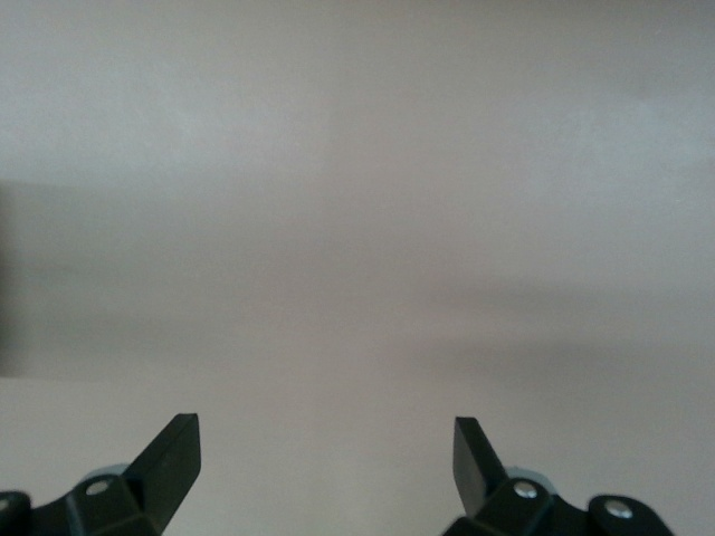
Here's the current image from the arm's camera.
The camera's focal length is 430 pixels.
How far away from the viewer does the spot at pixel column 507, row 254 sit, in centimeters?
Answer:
52.4 centimeters
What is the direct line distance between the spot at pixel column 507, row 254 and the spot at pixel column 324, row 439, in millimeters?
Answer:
333 millimeters
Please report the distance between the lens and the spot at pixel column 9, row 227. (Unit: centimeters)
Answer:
52.9 centimeters
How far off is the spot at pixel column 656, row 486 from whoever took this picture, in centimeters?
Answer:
56.8 centimeters
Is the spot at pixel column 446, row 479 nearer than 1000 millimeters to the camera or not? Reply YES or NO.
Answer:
YES
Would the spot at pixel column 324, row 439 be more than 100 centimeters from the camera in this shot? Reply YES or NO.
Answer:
NO
